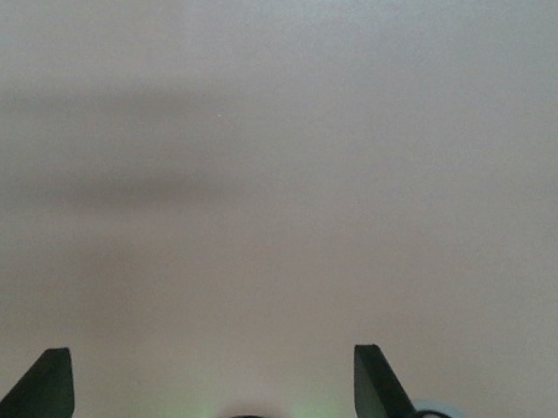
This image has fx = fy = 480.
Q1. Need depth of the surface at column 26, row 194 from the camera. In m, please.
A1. About 0.590 m from the camera.

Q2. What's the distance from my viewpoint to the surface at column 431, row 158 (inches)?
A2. It's 23.9 in away.

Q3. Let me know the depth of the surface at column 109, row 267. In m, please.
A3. 0.635 m, roughly.

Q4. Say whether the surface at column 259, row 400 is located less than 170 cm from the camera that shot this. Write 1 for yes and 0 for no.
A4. 1

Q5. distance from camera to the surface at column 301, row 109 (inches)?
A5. Roughly 22.6 in from the viewpoint.

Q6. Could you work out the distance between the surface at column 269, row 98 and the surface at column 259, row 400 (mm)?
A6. It's about 446 mm.

